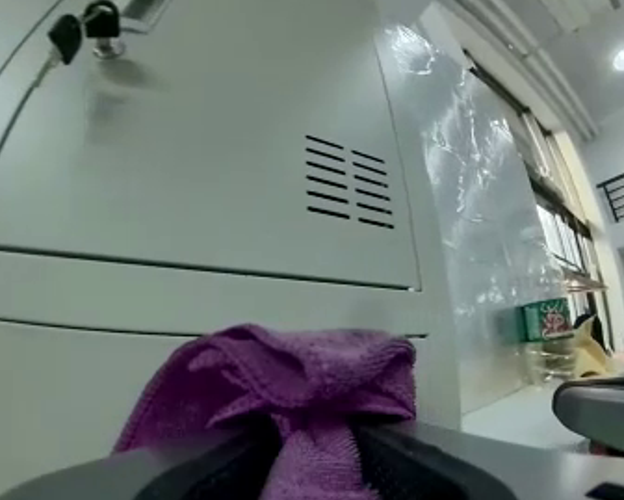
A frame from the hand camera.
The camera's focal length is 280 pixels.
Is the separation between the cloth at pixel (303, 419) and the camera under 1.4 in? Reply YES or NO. NO
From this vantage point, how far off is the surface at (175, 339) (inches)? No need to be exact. 4 in
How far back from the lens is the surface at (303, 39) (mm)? 223 mm
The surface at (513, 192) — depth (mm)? 454 mm
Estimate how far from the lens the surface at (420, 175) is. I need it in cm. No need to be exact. 23 cm
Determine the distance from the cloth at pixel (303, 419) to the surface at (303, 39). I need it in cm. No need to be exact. 28 cm
